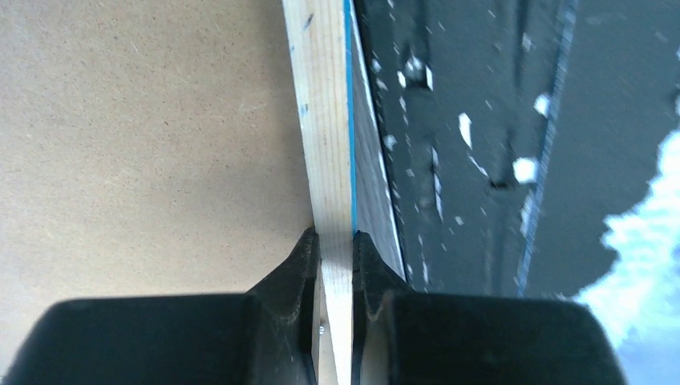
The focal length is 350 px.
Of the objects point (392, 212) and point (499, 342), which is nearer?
point (499, 342)

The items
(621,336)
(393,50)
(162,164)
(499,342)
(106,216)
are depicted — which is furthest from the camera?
(621,336)

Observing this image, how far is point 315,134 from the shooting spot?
0.371ft

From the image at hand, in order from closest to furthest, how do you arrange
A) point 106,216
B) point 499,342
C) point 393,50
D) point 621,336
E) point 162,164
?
point 499,342, point 393,50, point 162,164, point 106,216, point 621,336

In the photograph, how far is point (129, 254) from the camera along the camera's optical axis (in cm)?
17.6

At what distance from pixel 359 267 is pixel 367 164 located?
0.056 metres

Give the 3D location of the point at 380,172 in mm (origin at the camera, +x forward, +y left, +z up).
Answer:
(146, -17, 10)

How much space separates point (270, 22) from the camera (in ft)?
0.336

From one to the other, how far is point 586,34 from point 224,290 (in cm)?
19.6

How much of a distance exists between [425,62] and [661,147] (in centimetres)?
9.7

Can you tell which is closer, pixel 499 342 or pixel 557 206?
pixel 499 342

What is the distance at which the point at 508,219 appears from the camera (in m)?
0.159

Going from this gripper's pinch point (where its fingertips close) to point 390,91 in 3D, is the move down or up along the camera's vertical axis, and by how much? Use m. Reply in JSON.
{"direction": "up", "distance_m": 0.054}

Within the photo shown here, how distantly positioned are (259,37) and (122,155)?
7.4cm

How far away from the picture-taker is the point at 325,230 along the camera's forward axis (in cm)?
13.5

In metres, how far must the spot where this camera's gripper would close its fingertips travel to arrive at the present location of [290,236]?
0.025

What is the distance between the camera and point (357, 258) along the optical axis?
10.9cm

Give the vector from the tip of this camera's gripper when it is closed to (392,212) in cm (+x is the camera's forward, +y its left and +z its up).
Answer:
(1.3, -2.7, 1.0)

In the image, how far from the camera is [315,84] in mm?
104

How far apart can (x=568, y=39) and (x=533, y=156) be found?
0.045 meters

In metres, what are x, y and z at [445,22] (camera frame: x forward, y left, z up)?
(0.106, -0.033, 0.053)

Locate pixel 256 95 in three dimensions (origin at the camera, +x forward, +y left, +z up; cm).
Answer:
(11.7, 2.8, 3.3)

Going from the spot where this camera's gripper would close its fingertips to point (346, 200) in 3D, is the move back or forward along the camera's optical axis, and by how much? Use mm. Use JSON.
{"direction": "back", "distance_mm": 22}

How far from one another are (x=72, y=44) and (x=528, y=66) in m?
0.146

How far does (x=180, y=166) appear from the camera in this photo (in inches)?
5.39

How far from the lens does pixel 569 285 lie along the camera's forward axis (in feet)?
0.614
